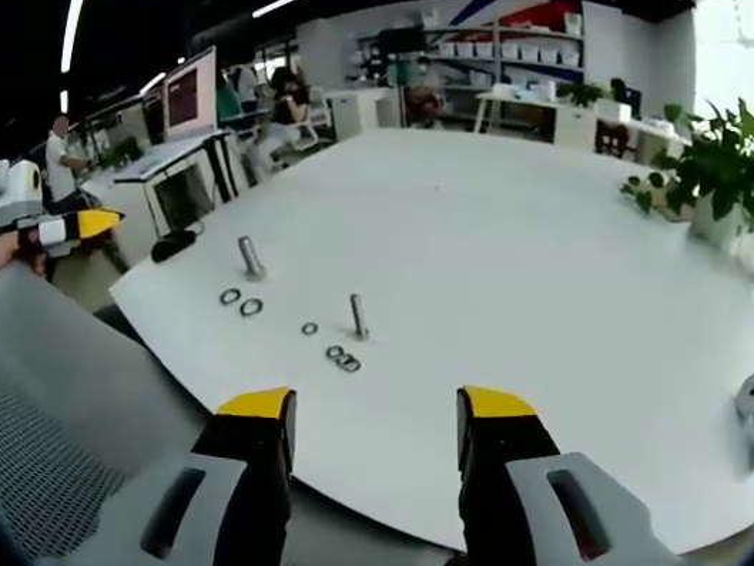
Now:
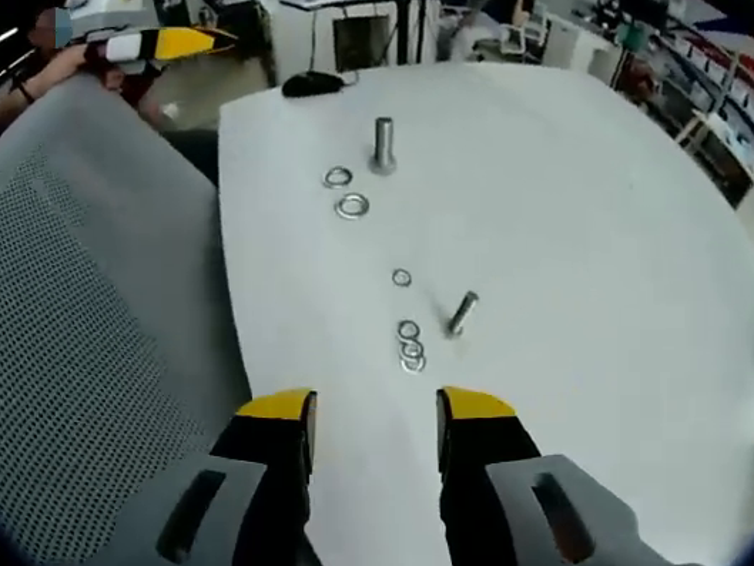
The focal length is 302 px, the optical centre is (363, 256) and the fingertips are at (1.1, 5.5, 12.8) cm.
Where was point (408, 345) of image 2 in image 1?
[340, 359]
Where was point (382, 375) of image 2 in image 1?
[333, 384]
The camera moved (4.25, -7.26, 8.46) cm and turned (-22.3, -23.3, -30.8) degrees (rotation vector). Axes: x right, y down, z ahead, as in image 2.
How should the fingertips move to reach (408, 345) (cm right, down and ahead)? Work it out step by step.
In image 1: (340, 359)
Lens distortion: small
Corrected for the turn = (340, 359) rotated by (22.3, 23.3, 30.8) degrees = (442, 250)
Disparity in y = 250 - 345 = -95 px
Pixels from centre = 250 - 256 = -6 px
Depth = (focal length * move down - pixels from centre * move ahead) / disparity = (302 * (-7.26) - (-6) * 8.46) / (-95) = (-2192.52 - (-50.76)) / (-95) = -2141.76 / (-95) = 22.5 cm
Right of the camera: about 3.5 cm
Down from the camera: about 6.9 cm
From the fingertips = (right, down, depth) - fingertips = (3.5, 6.9, 22.5) - (1.1, 5.5, 12.8) = (2.4, 1.4, 9.7) cm
Between the fingers? no
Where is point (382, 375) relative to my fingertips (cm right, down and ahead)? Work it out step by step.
In image 1: (333, 384)
Lens distortion: small
Corrected for the turn = (333, 384) rotated by (22.3, 23.3, 30.8) degrees = (424, 265)
Disparity in y = 265 - 375 = -110 px
Pixels from centre = 265 - 256 = 9 px
Depth = (focal length * move down - pixels from centre * move ahead) / disparity = (302 * (-7.26) - 9 * 8.46) / (-110) = (-2192.52 - 76.14) / (-110) = -2268.66 / (-110) = 20.6 cm
Right of the camera: about 1.4 cm
Down from the camera: about 8.6 cm
From the fingertips = (right, down, depth) - fingertips = (1.4, 8.6, 20.6) - (1.1, 5.5, 12.8) = (0.3, 3.1, 7.8) cm
Between the fingers? no
